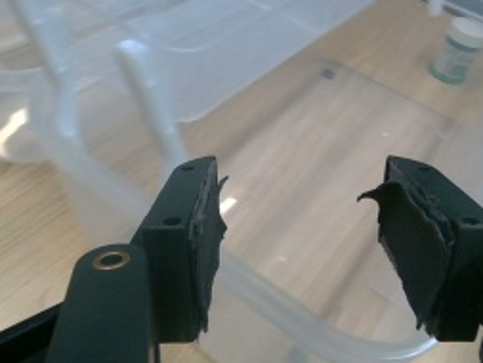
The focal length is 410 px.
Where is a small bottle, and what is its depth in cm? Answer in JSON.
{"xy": [455, 60], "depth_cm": 41.9}
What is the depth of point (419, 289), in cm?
9.2
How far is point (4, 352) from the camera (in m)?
0.065
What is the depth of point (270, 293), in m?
0.132
